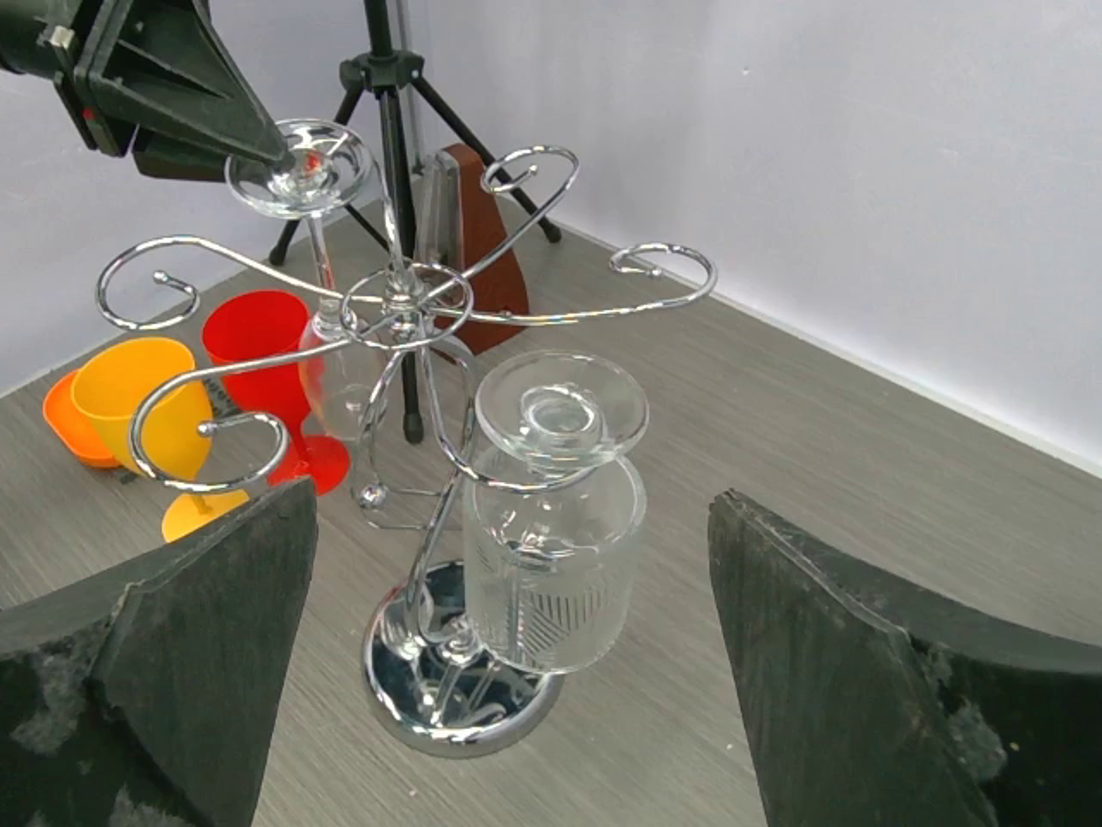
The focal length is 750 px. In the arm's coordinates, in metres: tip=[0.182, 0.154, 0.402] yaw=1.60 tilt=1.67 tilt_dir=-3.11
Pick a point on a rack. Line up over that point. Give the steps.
Rack: pixel (407, 302)
Where the gripper would land: below the image
Error right in the image: about -0.047 m
Error up in the image: about 0.155 m
Image right, in the arm's axes = (cos(yaw), sin(yaw)) = (cos(1.60), sin(1.60)) = (-0.029, 1.000)
Image up, in the arm's axes = (-sin(yaw), cos(yaw)) = (-1.000, -0.029)
Move = error right * image right + error up * image up = -0.047 * (-0.029, 1.000) + 0.155 * (-1.000, -0.029) = (-0.154, -0.051) m
Target = tip + move = (0.182, 0.154) + (-0.154, -0.051) = (0.028, 0.103) m
Distance to move = sqrt((-0.154)^2 + (-0.051)^2) = 0.162 m
Lined up before moving (within 0.02 m)? 0.162 >= 0.02, so no
